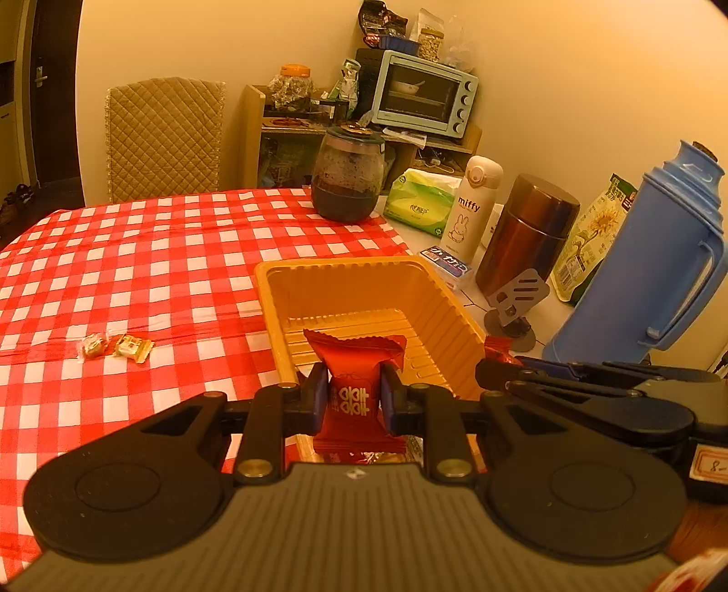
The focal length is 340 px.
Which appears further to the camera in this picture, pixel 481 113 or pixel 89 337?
pixel 481 113

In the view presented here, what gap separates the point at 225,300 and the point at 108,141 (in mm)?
940

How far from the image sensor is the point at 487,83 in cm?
113.6

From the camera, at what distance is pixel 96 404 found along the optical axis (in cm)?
24.1

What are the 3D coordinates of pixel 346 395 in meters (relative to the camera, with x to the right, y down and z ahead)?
(-0.004, 0.045, 0.135)

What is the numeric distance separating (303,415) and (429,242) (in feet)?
1.856

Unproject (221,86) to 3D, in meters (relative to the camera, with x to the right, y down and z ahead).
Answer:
(-0.450, -0.679, 0.942)

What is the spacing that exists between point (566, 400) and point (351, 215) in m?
0.515

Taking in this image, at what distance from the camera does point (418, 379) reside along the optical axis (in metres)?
0.357

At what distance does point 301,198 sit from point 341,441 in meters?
0.589

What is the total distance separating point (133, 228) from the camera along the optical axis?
47.7 cm

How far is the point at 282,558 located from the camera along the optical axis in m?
0.038

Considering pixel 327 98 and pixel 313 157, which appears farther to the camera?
pixel 313 157

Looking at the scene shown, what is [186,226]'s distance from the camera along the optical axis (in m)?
0.502

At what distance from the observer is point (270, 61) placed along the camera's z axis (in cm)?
110.2

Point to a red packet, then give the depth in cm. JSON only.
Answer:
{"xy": [352, 382], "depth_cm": 13.6}

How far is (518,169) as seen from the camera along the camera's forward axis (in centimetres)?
111.8

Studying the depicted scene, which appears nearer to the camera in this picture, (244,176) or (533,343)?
(533,343)
